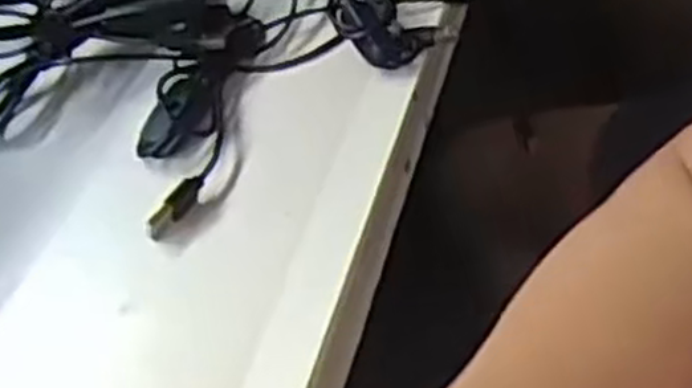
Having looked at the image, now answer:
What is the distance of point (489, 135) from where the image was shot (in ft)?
2.63

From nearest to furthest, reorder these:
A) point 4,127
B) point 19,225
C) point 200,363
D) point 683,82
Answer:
point 200,363 → point 19,225 → point 4,127 → point 683,82

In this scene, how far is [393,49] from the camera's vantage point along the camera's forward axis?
0.47 meters

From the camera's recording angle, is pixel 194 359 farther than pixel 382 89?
No

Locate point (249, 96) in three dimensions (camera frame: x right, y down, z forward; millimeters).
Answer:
(-44, -46, 478)

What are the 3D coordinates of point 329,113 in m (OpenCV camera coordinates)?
(-0.007, -0.038, 0.471)

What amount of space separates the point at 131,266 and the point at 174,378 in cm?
6.4

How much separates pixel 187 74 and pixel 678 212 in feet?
0.81

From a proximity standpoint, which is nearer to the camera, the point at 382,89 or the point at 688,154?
the point at 688,154

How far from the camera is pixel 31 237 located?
1.435ft

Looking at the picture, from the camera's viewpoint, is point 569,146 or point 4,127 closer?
point 4,127

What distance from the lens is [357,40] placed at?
469mm

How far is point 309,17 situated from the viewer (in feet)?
1.67

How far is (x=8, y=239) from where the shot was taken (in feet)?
1.45

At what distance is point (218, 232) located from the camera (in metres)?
0.42

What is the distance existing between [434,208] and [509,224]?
7.5 centimetres

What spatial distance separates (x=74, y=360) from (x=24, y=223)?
3.58 inches

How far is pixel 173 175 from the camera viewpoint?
0.44 m

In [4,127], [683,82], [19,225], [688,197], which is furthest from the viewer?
[683,82]

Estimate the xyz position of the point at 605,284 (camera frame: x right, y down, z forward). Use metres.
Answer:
(0.086, 0.030, 0.320)

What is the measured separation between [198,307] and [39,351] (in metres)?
0.06

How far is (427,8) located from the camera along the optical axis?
51.0cm

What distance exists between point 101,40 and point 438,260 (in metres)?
0.45
